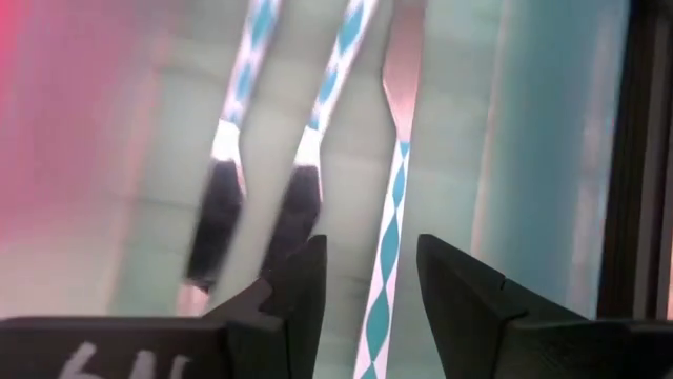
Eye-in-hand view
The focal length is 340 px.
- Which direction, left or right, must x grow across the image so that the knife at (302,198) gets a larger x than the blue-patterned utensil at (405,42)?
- Left
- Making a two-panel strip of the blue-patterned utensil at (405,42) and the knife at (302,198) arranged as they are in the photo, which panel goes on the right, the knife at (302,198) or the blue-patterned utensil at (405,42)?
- The blue-patterned utensil
